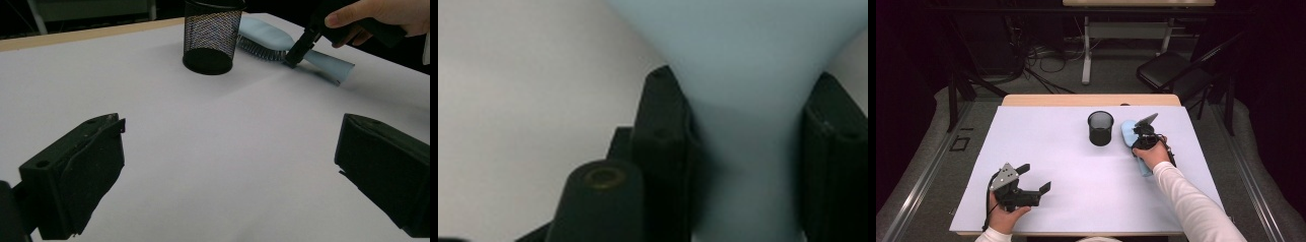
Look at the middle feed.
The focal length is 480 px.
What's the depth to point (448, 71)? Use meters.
0.126
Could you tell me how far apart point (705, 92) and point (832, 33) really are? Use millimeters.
21
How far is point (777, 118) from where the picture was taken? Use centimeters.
7.2
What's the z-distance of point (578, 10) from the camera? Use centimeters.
11.8
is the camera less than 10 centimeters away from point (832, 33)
Yes.
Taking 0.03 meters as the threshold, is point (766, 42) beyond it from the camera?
Yes.
